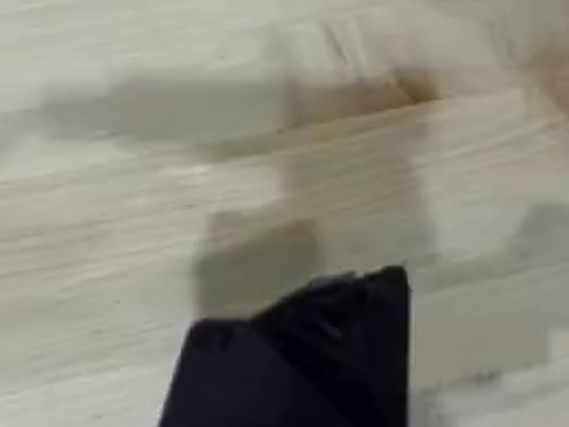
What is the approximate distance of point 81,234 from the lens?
37.0 centimetres

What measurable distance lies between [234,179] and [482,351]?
0.483 feet

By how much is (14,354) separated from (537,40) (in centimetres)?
28.2

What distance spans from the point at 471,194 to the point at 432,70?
63 mm

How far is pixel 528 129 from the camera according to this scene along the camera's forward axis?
0.380 metres

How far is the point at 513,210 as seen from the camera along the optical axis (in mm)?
382

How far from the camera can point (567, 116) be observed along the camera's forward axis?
38.1 cm

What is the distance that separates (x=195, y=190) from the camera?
0.372 meters

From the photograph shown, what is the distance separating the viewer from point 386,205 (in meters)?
0.378

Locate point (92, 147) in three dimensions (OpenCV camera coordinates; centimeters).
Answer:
(-8.3, -2.9, 36.9)

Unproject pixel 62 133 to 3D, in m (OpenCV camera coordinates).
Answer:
(-0.095, -0.035, 0.368)

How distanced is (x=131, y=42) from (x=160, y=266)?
10.1 cm

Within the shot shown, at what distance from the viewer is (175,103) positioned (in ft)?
1.214

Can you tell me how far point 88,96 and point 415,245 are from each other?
16.2cm

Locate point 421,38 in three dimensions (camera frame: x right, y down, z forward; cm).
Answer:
(6.6, -8.4, 37.5)

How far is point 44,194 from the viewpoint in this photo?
36.9 cm

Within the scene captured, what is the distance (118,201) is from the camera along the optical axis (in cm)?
37.1

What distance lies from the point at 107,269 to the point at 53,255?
2.3 centimetres
